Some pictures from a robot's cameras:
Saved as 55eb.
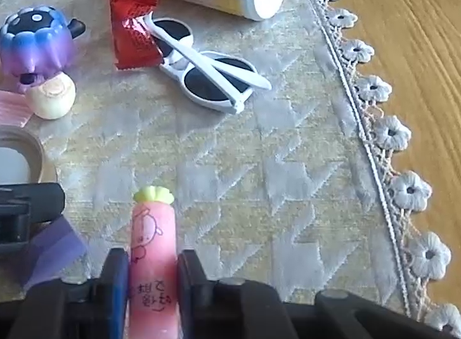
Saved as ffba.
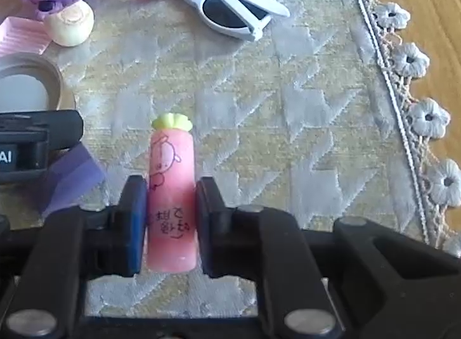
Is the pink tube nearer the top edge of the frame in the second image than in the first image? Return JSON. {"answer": "yes"}
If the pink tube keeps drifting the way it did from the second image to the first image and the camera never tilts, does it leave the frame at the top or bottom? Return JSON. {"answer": "bottom"}
